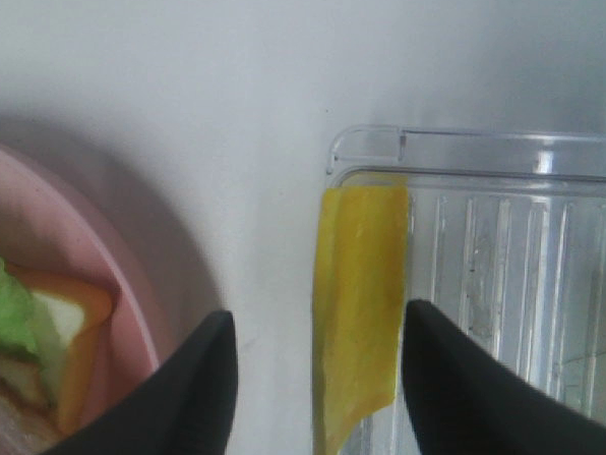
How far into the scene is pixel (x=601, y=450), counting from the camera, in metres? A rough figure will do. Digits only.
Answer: 0.06
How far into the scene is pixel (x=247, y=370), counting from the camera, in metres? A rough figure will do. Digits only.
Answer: 0.20
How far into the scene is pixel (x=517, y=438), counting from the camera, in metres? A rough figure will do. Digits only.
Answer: 0.07
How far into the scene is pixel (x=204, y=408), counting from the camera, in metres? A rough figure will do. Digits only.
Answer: 0.09
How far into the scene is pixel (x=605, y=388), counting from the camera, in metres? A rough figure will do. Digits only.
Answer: 0.19
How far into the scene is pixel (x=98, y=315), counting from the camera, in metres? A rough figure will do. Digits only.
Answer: 0.19
